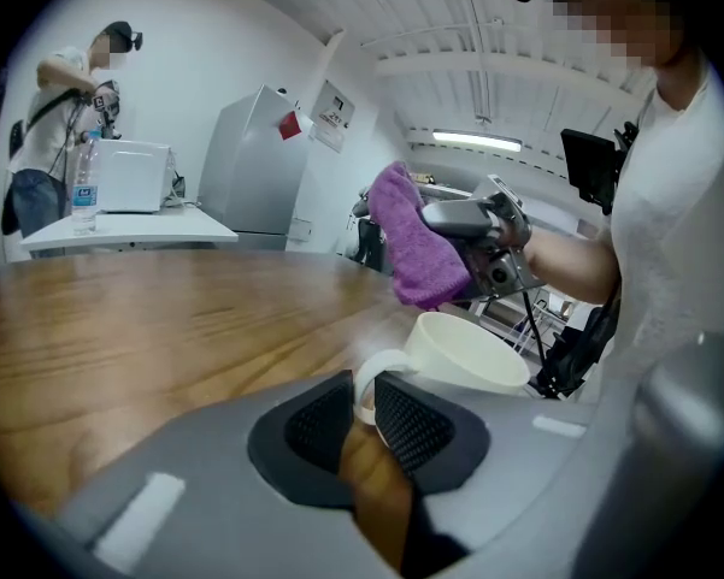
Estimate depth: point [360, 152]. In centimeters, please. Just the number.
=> 200.0
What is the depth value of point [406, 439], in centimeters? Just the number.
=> 7.0
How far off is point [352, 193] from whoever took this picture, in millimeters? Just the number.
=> 2242
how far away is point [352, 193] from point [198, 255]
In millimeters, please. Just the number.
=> 2286
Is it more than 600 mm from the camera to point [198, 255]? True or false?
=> False.
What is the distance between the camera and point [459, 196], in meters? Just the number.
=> 2.590
